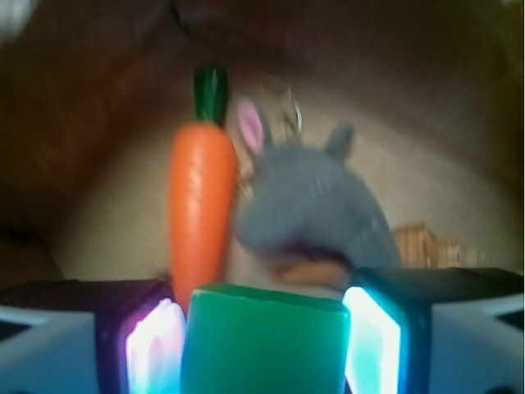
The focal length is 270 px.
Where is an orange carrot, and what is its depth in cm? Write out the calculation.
Location: (202, 205)
Edges: (168, 216), (231, 220)
Apparent span = √((231 - 168)² + (220 - 216)²) = 63 px
Real span ≈ 2.7 cm
Depth = focal length × real span / apparent span = 270 × 2.7 / 63 = 11.6 cm
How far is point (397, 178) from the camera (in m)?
0.124
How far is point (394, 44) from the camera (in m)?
0.109
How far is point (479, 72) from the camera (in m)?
0.094
